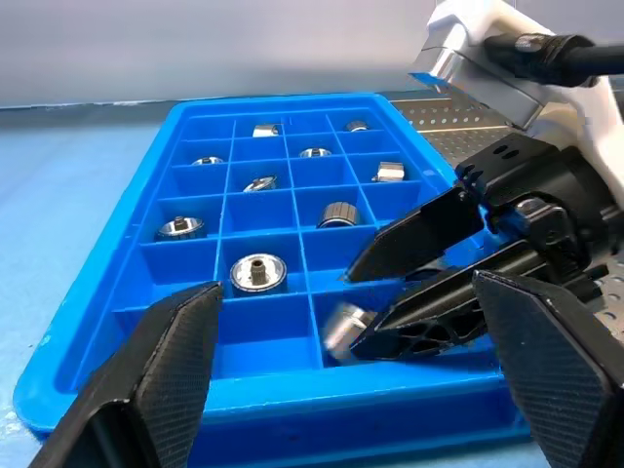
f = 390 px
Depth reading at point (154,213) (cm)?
24 centimeters
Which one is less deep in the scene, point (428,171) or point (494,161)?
Point (494,161)
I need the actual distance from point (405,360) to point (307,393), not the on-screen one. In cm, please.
4 centimeters
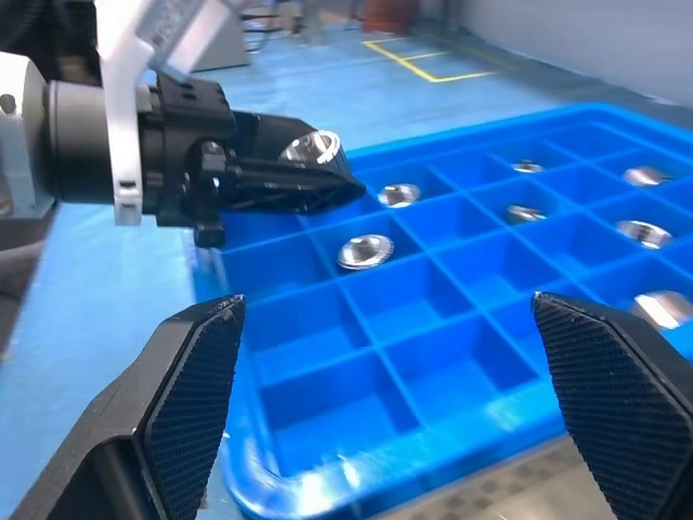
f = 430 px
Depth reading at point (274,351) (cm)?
23 centimeters
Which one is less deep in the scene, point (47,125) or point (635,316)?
Point (635,316)
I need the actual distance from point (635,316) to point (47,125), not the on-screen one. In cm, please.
20 centimeters
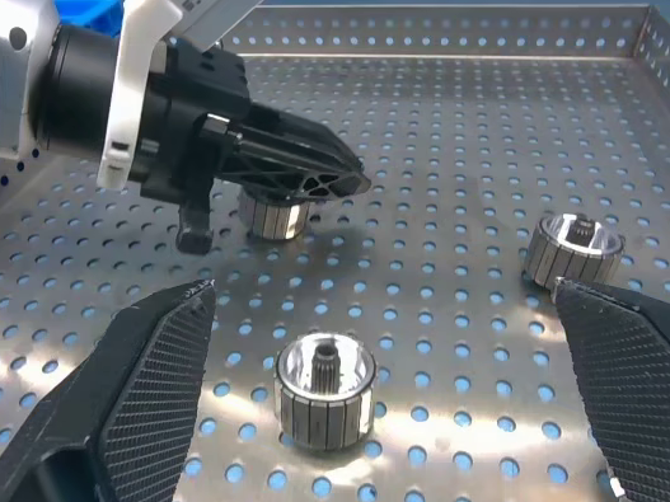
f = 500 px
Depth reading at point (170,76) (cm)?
19 centimeters
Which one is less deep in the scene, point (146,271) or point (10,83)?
Point (10,83)
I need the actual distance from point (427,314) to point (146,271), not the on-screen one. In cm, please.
14 centimeters
